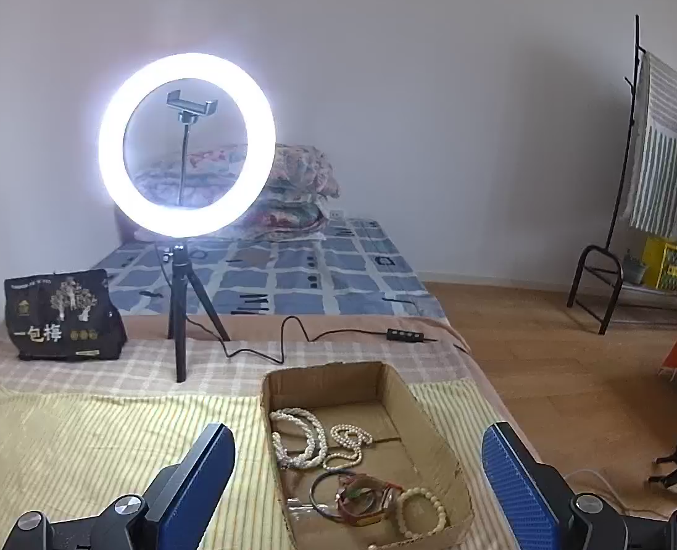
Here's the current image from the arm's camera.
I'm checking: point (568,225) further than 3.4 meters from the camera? No
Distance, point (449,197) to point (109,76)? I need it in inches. I'd say 61.4 inches.
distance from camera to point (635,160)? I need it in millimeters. I'd estimate 1357 millimeters.
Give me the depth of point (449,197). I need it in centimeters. The camera is 179.1 centimeters from point (449,197).
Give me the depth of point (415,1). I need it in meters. Roughly 1.423 meters.
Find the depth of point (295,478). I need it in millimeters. The camera is 365 millimeters from point (295,478).
